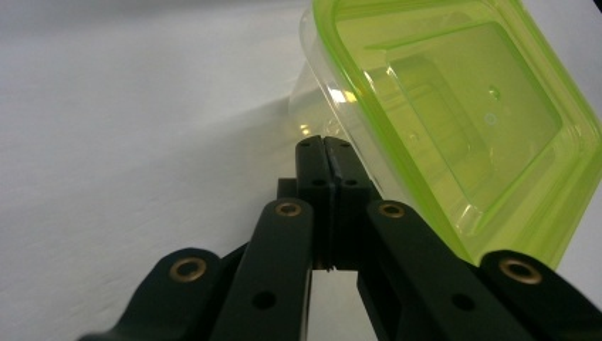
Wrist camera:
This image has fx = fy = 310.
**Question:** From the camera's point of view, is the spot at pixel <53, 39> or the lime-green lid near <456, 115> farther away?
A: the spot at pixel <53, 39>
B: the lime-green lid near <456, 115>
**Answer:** B

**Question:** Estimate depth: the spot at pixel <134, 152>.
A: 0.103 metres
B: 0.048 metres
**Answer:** A

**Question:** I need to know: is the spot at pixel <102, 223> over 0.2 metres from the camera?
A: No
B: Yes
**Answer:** A

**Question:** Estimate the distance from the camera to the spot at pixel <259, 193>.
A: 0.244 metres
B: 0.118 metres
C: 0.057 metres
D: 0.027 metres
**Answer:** B

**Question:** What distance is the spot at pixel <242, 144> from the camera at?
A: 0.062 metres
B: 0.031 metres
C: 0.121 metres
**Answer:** C

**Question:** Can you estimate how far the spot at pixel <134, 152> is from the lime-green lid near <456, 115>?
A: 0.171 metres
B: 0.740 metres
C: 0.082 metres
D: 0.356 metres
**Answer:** A

